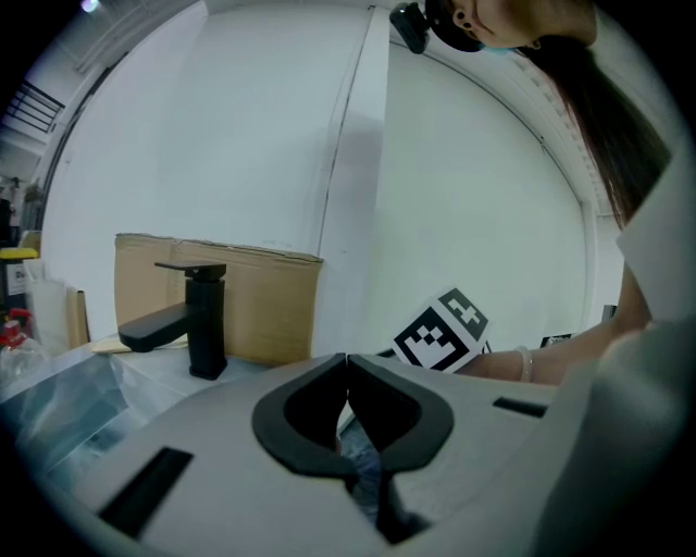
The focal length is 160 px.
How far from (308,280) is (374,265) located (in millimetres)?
313

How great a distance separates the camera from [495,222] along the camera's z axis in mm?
667

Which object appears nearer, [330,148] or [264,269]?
[264,269]

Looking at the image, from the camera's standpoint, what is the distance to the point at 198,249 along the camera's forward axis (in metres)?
0.26

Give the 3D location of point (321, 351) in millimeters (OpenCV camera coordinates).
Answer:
(-53, 151, 309)

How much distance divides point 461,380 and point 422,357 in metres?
0.08

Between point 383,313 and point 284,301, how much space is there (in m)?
0.38

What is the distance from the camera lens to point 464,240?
2.068ft

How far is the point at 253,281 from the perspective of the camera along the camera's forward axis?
10.83 inches

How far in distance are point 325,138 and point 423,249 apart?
490 mm

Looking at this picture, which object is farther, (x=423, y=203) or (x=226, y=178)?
(x=423, y=203)

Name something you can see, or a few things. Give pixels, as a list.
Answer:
- faucet (195, 319)

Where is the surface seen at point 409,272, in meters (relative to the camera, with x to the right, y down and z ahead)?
(0.226, -0.014, 0.581)

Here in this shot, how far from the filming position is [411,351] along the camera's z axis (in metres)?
0.14

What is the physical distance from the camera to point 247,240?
300 mm

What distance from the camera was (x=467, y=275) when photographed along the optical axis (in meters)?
0.64

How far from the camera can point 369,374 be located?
8.0cm

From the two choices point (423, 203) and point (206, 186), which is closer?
point (206, 186)
